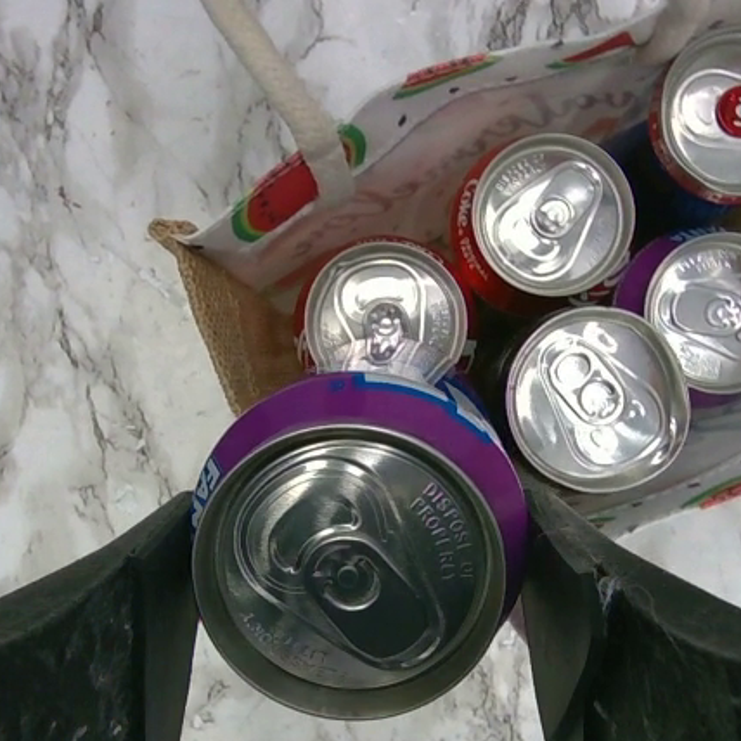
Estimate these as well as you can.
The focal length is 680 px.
Grasp planning: width of the purple beverage can @ column 360, row 509 in mm? Roughly is fine. Reply in plain English.

Maybe 59 millimeters.

